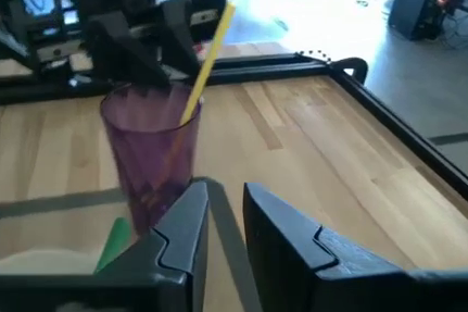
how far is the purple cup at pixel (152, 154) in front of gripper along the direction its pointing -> roughly 7.0 inches
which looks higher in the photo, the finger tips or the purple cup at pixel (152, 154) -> the purple cup at pixel (152, 154)
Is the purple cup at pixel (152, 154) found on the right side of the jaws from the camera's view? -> nope
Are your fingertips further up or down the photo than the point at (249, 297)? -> up
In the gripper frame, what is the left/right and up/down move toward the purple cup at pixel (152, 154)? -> left by 2.0 inches; down by 2.3 inches
